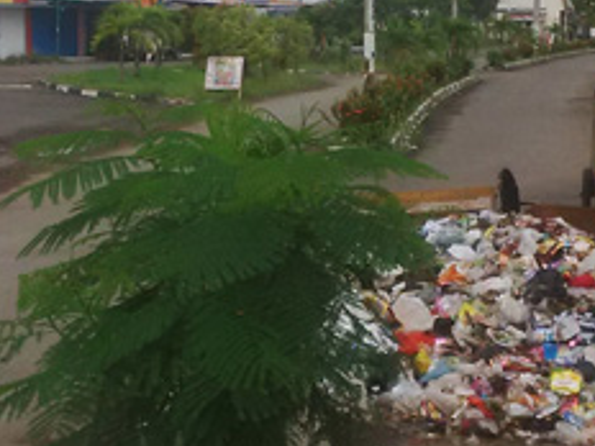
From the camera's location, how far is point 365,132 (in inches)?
228

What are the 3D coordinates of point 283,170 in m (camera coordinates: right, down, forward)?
(-0.05, -0.17, 4.91)

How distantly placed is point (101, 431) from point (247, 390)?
0.72 metres

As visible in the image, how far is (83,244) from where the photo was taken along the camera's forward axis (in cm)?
535

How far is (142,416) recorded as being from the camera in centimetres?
507

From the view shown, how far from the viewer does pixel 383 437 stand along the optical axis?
7.54 m

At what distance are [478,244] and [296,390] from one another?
6.24 m

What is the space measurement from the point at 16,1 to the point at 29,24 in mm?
2660

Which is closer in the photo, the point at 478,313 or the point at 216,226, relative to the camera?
the point at 216,226

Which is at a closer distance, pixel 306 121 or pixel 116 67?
pixel 306 121

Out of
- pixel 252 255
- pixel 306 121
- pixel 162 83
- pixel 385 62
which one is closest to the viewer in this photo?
pixel 252 255

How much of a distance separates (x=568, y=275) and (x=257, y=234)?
527 cm

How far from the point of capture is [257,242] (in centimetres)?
481

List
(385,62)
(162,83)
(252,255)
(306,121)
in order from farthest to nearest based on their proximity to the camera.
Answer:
1. (385,62)
2. (162,83)
3. (306,121)
4. (252,255)

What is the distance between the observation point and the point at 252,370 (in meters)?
4.62

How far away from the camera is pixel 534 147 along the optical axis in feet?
76.8

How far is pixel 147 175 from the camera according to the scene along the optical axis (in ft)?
16.9

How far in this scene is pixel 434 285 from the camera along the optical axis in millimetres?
9917

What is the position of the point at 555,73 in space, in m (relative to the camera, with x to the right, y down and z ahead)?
(8.41, -4.94, 49.57)

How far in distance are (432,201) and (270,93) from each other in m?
25.9

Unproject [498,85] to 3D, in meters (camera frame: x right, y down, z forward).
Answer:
(5.55, -3.82, 41.77)

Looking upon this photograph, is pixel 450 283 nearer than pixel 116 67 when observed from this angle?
Yes

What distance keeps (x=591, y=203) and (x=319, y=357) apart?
9.43 meters
